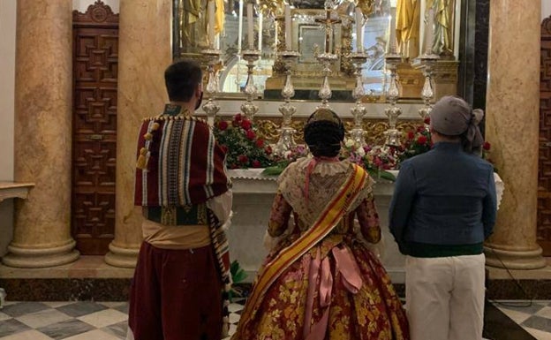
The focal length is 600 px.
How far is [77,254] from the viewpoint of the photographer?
6.00 metres

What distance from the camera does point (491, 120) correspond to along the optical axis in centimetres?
611

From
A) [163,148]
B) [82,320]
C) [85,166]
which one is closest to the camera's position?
[163,148]

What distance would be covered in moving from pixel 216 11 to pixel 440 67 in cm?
275

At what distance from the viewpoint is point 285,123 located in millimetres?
5699

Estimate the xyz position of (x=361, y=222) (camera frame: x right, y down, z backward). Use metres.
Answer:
(0.44, 0.27, -3.11)

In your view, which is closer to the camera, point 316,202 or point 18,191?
point 316,202

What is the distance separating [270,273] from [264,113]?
12.9 feet

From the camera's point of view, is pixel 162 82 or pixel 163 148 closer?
pixel 163 148

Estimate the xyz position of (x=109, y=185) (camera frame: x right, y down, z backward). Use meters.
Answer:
(-1.77, 0.17, -6.44)

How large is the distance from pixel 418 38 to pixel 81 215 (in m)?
4.49

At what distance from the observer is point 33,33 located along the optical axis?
568cm

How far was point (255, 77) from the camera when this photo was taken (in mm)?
7430

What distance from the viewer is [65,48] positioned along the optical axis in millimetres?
5820

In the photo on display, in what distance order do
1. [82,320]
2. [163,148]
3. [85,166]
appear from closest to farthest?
1. [163,148]
2. [82,320]
3. [85,166]

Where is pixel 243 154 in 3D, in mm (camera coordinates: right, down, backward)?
(-288, -142, -5383)

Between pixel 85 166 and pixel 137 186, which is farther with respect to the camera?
pixel 85 166

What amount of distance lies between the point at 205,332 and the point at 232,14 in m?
5.19

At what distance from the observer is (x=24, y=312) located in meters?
5.14

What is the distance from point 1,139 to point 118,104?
49.6 inches

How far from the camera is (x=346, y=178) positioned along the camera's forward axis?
3018 millimetres

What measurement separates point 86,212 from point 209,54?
2.30 meters

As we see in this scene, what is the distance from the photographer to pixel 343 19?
7289 millimetres
